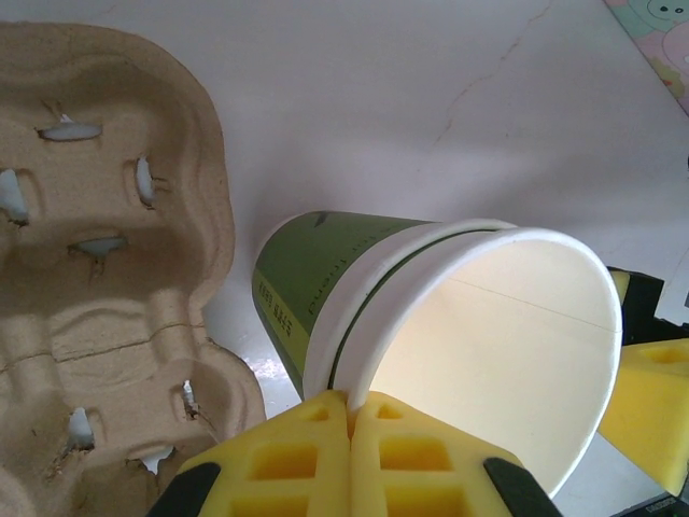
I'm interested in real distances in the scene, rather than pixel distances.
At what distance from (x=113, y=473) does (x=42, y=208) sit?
12.9cm

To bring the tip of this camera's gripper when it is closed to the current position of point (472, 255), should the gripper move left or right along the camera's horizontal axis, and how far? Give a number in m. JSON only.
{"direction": "right", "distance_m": 0.025}

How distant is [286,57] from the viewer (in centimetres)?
19.8

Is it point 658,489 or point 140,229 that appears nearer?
point 140,229

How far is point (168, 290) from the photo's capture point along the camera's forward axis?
0.165 meters

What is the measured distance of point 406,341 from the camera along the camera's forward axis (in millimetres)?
170

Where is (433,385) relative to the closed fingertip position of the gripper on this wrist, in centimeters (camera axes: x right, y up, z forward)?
(3.2, -1.4, 6.7)

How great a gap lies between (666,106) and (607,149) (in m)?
0.064

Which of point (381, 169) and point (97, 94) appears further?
point (381, 169)

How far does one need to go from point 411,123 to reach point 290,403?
0.171 metres

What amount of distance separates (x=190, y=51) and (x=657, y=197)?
34.8 cm

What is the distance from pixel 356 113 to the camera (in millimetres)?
218

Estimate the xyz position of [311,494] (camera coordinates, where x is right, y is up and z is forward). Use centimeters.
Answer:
(-0.5, -3.2, 5.8)

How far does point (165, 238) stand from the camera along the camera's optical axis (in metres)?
0.185

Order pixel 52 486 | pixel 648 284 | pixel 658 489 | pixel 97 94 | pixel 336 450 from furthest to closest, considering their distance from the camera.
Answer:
pixel 658 489 → pixel 648 284 → pixel 52 486 → pixel 97 94 → pixel 336 450

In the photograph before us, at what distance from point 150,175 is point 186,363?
0.293 ft

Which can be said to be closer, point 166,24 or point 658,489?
point 166,24

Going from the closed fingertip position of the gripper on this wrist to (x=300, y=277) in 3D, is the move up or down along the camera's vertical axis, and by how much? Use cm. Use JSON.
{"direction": "up", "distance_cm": 2.8}

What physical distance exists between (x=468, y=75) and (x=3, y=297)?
0.795 feet

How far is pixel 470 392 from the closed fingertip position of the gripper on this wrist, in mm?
76

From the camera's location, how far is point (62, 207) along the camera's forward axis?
171mm

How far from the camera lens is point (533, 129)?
0.872 feet

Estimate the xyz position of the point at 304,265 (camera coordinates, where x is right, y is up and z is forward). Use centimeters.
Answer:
(-1.4, -0.3, 14.2)

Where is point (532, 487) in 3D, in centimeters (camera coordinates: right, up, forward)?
(2.5, -3.1, 5.7)

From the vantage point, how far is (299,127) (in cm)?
20.8

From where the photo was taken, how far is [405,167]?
9.30 inches

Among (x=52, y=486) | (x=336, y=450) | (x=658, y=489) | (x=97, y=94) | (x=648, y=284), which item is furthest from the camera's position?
(x=658, y=489)
